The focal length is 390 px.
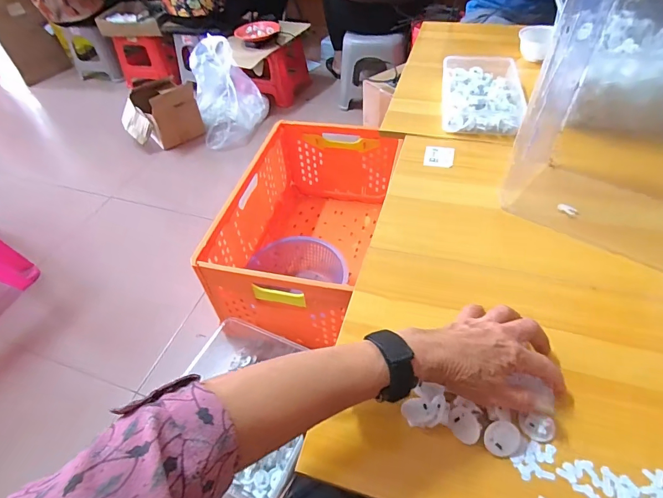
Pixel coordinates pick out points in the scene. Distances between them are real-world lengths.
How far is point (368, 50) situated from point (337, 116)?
0.316 m

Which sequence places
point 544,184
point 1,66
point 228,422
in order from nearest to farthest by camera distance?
point 228,422, point 544,184, point 1,66

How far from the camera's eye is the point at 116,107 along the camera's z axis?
7.872ft

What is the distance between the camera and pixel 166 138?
64.30 inches

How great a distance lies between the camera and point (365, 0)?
1.662 m

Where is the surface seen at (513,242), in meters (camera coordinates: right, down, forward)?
(0.272, -0.010, 0.580)

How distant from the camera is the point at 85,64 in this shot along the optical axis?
83.43 inches

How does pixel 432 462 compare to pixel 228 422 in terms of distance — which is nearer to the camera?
pixel 228 422

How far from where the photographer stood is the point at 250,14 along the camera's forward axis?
208.5 centimetres

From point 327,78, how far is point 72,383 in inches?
69.00

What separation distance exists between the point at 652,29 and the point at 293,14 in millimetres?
2067

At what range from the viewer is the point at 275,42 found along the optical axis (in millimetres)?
1718

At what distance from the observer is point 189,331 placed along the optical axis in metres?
1.060

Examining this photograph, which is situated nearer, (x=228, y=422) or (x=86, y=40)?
(x=228, y=422)

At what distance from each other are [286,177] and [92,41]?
157.0cm

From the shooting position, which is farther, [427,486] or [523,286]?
[523,286]

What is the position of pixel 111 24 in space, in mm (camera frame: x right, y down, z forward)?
(-1048, -1068, 1852)

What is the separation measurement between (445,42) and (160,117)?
1.132 m

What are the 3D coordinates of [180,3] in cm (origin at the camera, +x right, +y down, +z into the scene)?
(-64.6, -104.9, 166.0)

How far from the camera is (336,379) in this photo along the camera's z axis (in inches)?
12.13

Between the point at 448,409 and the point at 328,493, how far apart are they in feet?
0.530

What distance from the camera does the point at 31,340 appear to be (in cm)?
112.4

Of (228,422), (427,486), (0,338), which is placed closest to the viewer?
(228,422)
